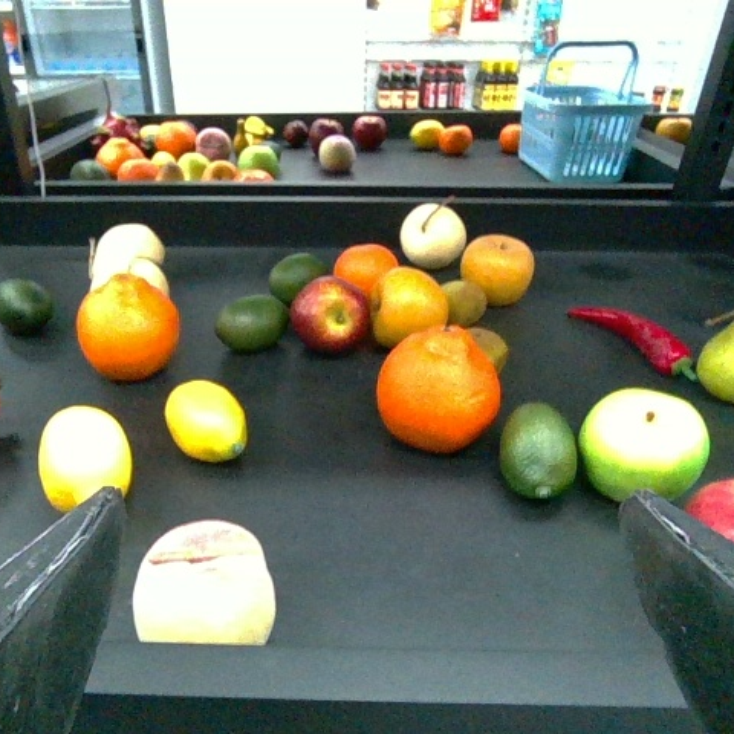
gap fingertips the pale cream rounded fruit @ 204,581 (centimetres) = 26
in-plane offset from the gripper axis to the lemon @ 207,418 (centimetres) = 10 left, 21 down
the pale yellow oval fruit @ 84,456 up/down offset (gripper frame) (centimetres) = 20 down
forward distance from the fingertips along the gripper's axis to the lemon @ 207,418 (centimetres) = 33
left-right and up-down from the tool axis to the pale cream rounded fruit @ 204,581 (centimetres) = 7 left, 20 down
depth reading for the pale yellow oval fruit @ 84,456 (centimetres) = 44
